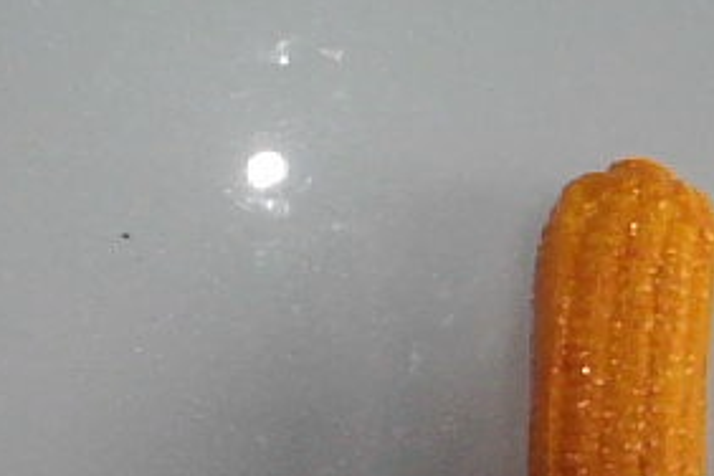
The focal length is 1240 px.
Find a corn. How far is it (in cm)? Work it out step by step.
Position in the image: (631, 236)
Opposite edges: (529, 437), (704, 447)
Apparent span = sqrt((704 - 529)^2 + (447 - 437)^2) = 175 px
Physical span ≈ 4.1 cm
Depth = focal length * physical span / apparent span = 1240 * 4.1 / 175 = 29.1 cm
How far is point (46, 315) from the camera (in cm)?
37.2
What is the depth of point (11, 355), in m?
0.368
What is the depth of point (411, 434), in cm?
34.3
